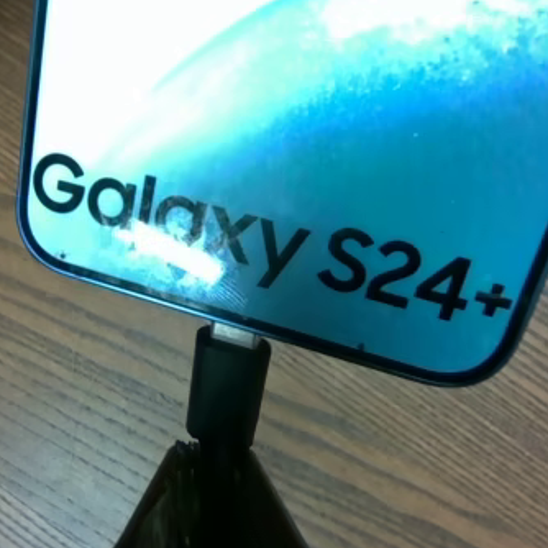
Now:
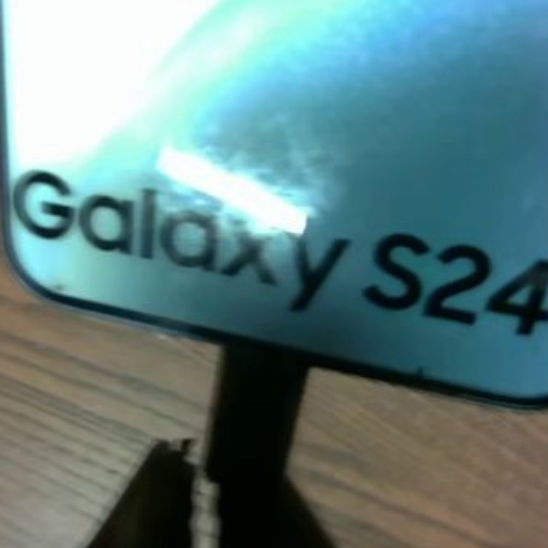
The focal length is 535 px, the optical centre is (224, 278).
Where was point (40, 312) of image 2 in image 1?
hidden
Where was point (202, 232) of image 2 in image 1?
moved
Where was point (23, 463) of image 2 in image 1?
[26, 407]
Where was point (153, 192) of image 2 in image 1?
moved
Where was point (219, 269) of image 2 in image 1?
moved
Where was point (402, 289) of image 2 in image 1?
moved
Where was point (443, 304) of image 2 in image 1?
moved
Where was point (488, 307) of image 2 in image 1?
moved
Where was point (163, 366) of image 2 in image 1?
[166, 322]
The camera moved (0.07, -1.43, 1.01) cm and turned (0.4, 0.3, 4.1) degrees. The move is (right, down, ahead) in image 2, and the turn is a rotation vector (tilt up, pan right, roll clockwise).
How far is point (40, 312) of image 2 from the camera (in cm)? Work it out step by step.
Match in image 1: hidden, so can't triangulate
Estimated depth ≈ 23.5 cm
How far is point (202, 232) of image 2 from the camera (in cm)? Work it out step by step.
Match in image 1: it moved, so can't triangulate
Estimated depth ≈ 6.3 cm
